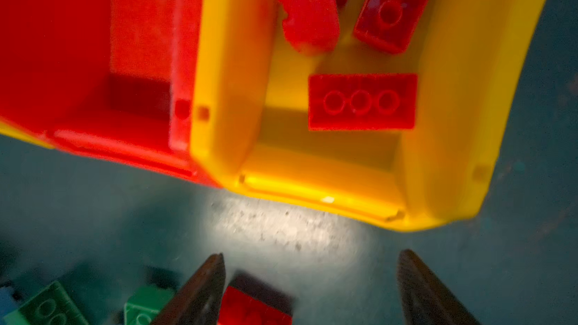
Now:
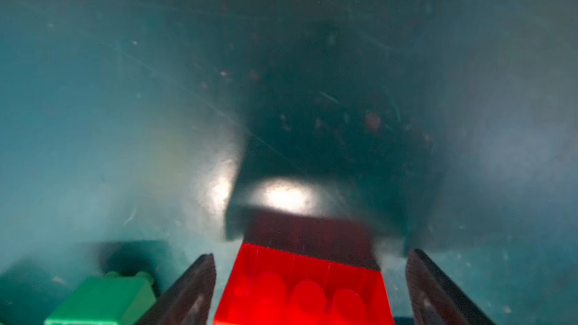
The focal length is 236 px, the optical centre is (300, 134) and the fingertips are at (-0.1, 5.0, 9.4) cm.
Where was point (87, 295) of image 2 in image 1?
[143, 294]
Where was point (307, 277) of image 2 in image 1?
[255, 310]
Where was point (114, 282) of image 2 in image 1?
[157, 290]
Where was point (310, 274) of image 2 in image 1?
[256, 310]
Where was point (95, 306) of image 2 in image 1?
[148, 301]
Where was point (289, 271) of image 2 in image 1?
[247, 305]
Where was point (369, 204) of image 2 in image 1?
[291, 282]
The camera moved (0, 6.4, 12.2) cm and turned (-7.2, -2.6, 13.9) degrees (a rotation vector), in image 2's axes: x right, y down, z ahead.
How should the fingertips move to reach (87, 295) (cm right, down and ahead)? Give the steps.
Match in image 1: (143, 294)
Lens distortion: small
Corrected for the turn = (143, 294) rotated by (7.2, 2.6, -13.9) degrees = (204, 279)
Parallax in x = 204 - 87 = 117 px
Pixels from centre = 204 - 300 = -96 px
Depth = (focal length · move right - pixels from centre · move ahead) / parallax = (236 · 0 - (-96) · 12.2) / 117 = (0 - (-1171.2)) / 117 = 1171.2 / 117 = 10.0 cm
Right of the camera ≈ -9.0 cm
Down from the camera ≈ 6.4 cm
From the fingertips = (right, down, depth) - fingertips = (-9.0, 6.4, 10.0) - (-0.1, 5.0, 9.4) = (-8.9, 1.4, 0.6) cm
Between the fingers? no
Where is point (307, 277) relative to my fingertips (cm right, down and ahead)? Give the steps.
Match in image 1: (255, 310)
Lens distortion: small
Corrected for the turn = (255, 310) rotated by (7.2, 2.6, -13.9) degrees = (306, 271)
Parallax in y = 271 - 277 = -6 px, too small to triangulate
Depth ≈ 9.7 cm
Right of the camera ≈ 0.3 cm
Down from the camera ≈ 5.5 cm
From the fingertips = (right, down, depth) - fingertips = (0.3, 5.5, 9.7) - (-0.1, 5.0, 9.4) = (0.4, 0.5, 0.3) cm
Between the fingers? yes
